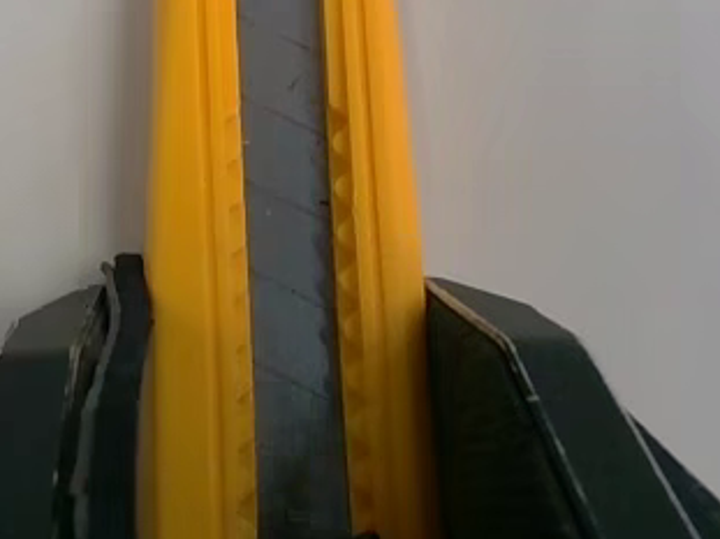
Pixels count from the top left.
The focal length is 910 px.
From where the picture was taken, the spot at pixel [274, 91] is about 9.9 centimetres away.
From where the picture was taken, the yellow utility knife at [283, 133] is about 9.8 centimetres away.
From where the picture was taken, the spot at pixel [658, 102] is about 10.8 centimetres away.
From where the picture was taken, the spot at pixel [584, 401] is about 6.9 centimetres away.
From where the picture was taken, the spot at pixel [329, 174] is about 9.6 centimetres away.
From where the picture was taken, the spot at pixel [637, 475] is about 6.5 centimetres away.
